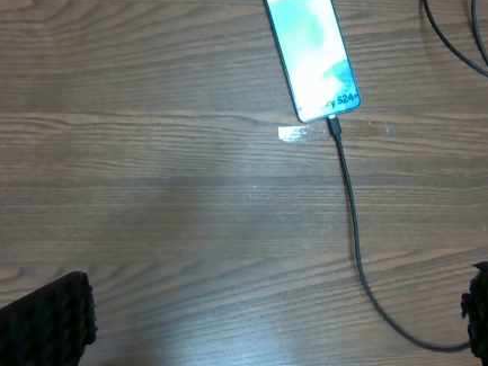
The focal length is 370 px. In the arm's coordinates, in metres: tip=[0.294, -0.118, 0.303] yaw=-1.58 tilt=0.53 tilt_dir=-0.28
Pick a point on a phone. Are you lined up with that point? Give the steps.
Phone: pixel (298, 0)
Going straight down, the gripper lands at: (224, 207)
Error right in the picture ≈ 0.078 m
Error up in the picture ≈ 0.234 m
Picture right, in the arm's axes = (cos(yaw), sin(yaw)) = (cos(-1.58), sin(-1.58)) = (-0.009, -1.000)
Picture up, in the arm's axes = (-sin(yaw), cos(yaw)) = (1.000, -0.009)
Move = error right · picture right + error up · picture up = 0.078 · (-0.009, -1.000) + 0.234 · (1.000, -0.009) = (0.233, -0.080) m
New position = tip + move = (0.294, -0.118) + (0.233, -0.080) = (0.527, -0.198) m
Length of the move = √(0.233² + (-0.080)²) = 0.246 m
Lined up (within 0.02 m)? 0.246 ≥ 0.02, so no
